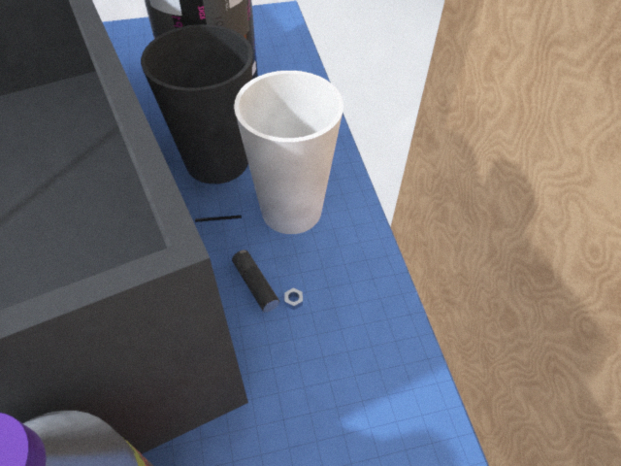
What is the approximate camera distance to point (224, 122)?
0.38m

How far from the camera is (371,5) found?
6.842ft

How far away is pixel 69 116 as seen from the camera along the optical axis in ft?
1.57

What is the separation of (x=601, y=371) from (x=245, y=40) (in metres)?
0.46

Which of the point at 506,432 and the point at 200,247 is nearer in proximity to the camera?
the point at 200,247

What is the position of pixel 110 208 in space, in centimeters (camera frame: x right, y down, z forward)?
(-16.6, -2.1, 41.3)

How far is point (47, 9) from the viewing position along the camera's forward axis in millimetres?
457

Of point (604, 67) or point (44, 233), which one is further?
point (604, 67)

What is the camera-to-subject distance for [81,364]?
0.655ft

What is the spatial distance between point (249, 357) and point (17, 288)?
181mm

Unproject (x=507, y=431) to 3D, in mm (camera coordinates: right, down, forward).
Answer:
(285, 287, 720)

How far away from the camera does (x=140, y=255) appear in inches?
15.17

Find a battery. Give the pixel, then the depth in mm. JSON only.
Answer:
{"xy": [255, 281], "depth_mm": 361}

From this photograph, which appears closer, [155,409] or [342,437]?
[155,409]

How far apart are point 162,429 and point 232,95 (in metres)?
0.23

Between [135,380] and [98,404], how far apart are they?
21 mm

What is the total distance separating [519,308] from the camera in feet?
2.07

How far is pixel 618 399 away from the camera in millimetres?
483
